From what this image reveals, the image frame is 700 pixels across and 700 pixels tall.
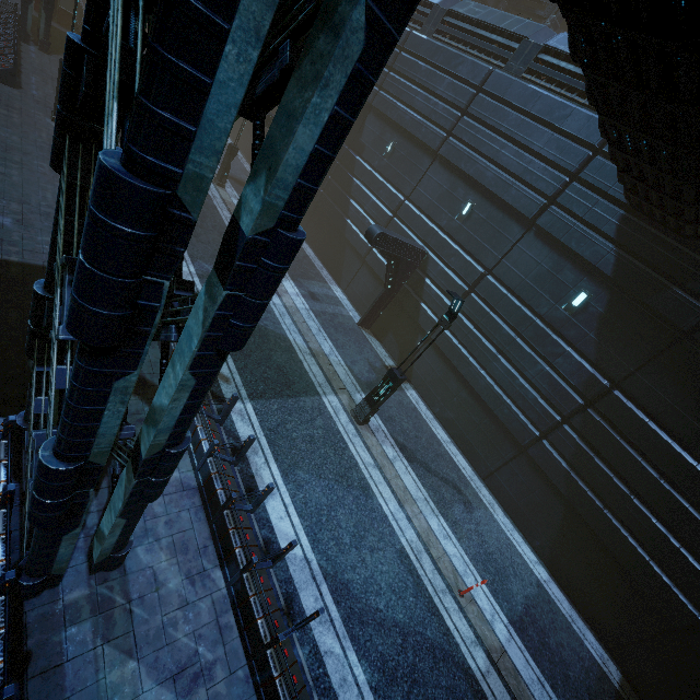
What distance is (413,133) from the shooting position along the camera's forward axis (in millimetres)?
17016

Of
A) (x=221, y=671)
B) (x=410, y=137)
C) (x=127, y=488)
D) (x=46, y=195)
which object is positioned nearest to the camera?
(x=127, y=488)

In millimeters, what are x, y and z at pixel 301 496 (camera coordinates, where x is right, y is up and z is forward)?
(-1256, -3768, 9031)

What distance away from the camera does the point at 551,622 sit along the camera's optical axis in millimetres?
10727

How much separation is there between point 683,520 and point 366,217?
17.3m

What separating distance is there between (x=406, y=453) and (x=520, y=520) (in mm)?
5091

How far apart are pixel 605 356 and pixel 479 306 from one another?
4.64m

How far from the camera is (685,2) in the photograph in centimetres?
350

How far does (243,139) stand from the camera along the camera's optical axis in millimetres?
29438

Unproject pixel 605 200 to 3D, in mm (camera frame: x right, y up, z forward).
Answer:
(8460, 4945, 11594)

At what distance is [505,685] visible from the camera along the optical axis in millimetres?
8461

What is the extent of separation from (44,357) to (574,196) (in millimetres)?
15168

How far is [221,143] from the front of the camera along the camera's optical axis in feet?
6.70

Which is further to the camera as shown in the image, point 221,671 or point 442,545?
point 442,545

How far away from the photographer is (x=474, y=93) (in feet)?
49.1

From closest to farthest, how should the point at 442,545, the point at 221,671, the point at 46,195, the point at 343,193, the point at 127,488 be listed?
the point at 127,488, the point at 221,671, the point at 442,545, the point at 46,195, the point at 343,193

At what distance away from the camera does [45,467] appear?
11.1 feet

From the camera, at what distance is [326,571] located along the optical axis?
7988mm

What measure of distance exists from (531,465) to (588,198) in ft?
31.4

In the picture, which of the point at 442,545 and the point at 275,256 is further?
the point at 442,545

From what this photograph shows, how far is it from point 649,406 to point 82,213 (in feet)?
47.2

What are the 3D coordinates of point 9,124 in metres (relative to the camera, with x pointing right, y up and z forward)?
(-13.33, 8.84, 13.70)

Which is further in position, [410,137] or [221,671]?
[410,137]
